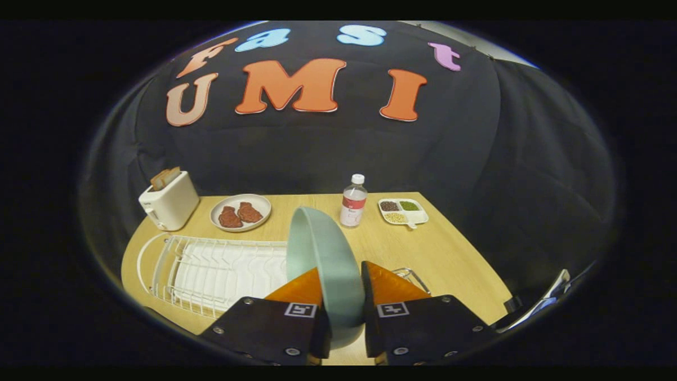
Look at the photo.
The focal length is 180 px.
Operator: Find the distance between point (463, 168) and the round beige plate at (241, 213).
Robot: ~0.906 metres
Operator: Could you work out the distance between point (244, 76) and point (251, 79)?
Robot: ~0.028 metres
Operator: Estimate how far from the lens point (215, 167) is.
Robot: ~0.560 metres
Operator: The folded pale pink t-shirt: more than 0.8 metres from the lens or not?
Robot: not found
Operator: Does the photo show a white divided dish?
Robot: yep
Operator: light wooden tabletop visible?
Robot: yep
